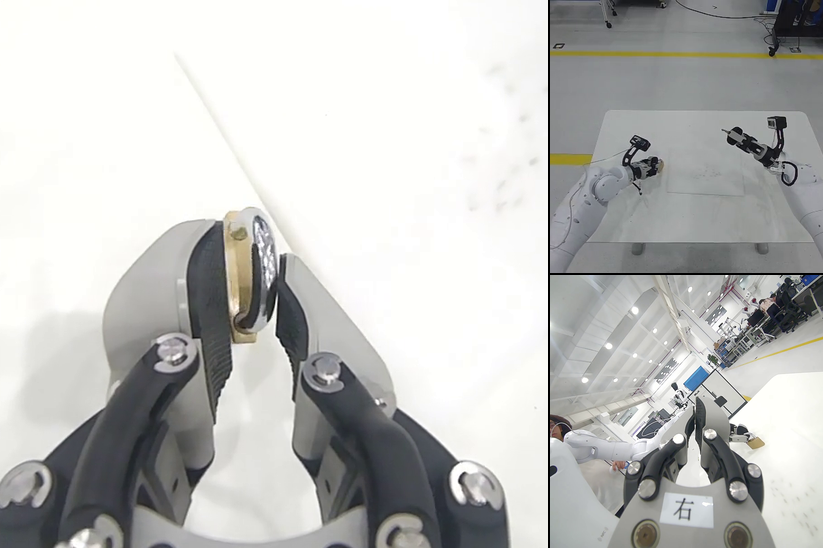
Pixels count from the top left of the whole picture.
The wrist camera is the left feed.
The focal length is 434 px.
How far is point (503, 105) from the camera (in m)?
0.23
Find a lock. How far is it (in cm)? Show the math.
Location: (244, 263)
Opposite edges: (248, 207), (256, 334)
Size in pixels = √((256 − 248)² + (334 − 207)²) = 127 px
True size ≈ 3.7 cm
Depth = focal length × true size ÷ size in pixels = 434 × 3.7 ÷ 127 = 12.6 cm
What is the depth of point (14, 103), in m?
0.16
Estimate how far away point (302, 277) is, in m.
0.12
